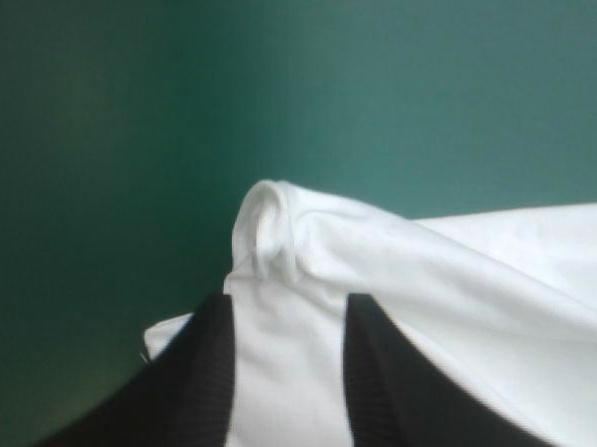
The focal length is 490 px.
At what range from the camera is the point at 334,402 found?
21.5 cm

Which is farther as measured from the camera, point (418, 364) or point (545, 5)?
point (545, 5)

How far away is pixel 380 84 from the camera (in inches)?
9.08

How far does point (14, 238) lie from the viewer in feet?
0.756

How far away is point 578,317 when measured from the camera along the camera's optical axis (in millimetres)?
213

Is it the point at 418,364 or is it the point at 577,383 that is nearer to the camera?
the point at 418,364

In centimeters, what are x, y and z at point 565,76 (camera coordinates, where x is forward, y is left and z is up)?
(22.7, -12.1, 6.7)

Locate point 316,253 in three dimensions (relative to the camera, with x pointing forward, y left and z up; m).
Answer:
(0.220, -0.008, -0.013)

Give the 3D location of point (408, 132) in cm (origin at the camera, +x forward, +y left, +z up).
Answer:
(22.8, -5.1, 4.2)

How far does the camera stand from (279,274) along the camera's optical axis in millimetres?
221

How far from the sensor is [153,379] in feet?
0.264

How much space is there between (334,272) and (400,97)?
3.42 inches

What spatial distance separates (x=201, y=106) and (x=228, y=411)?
161mm

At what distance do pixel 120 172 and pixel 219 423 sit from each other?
0.162 metres

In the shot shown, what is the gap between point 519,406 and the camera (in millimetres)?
212

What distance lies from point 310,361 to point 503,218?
0.105 metres

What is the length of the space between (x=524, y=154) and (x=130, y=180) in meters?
0.180

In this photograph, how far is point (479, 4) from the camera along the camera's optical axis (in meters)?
0.233

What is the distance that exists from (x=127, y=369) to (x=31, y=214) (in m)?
0.085

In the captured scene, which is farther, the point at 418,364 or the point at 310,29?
the point at 310,29

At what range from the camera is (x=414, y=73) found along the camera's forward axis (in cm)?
23.1
